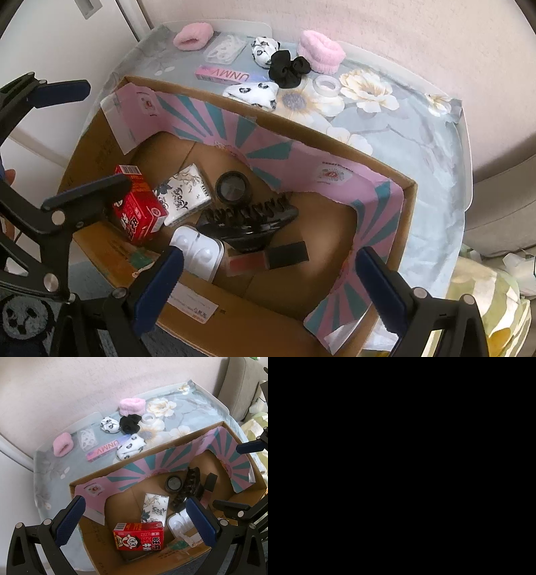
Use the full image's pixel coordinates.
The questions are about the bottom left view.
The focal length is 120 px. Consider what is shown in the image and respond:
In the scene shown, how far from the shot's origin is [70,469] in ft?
0.925

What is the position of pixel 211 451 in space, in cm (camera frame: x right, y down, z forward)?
(22.9, -4.5, 29.9)

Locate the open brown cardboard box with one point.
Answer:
(177, 445)

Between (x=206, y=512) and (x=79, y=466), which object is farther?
(x=79, y=466)

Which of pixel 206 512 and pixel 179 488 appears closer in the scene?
pixel 206 512

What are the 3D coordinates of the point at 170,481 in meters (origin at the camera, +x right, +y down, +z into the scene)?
(0.086, 0.036, 0.269)

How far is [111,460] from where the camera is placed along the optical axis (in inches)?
11.75

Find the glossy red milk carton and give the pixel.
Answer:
[139, 536]

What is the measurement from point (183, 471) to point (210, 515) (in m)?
0.229

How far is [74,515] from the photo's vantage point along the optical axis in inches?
3.18

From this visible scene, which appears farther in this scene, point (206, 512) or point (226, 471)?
point (226, 471)

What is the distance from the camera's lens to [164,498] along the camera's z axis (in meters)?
0.245

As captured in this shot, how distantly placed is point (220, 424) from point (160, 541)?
0.283m

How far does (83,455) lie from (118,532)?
0.216 metres

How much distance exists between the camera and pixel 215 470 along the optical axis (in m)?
0.282

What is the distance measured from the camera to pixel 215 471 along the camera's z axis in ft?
0.928

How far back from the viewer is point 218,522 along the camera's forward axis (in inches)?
2.31

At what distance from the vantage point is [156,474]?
0.278 m

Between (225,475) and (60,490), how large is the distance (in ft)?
1.481
